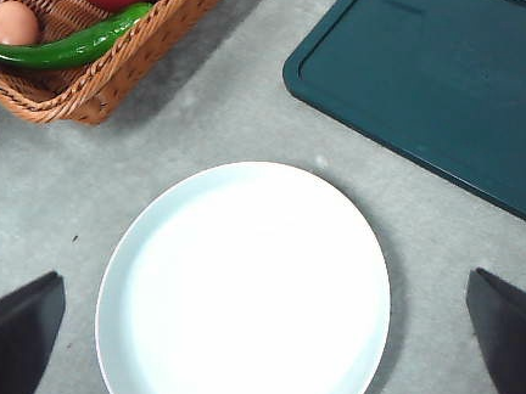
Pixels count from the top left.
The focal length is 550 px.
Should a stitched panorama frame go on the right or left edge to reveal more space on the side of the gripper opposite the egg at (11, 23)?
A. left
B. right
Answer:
B
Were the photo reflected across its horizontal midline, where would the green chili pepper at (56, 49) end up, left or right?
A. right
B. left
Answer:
B
